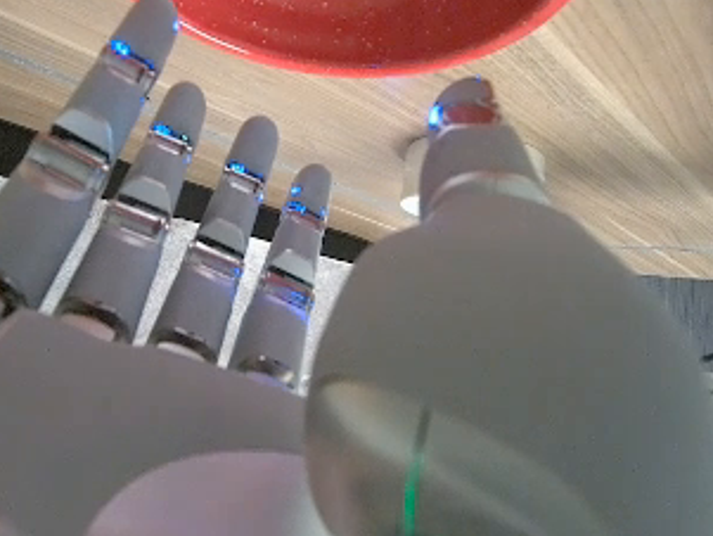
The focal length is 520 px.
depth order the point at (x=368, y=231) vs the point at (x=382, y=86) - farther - The point at (x=368, y=231).
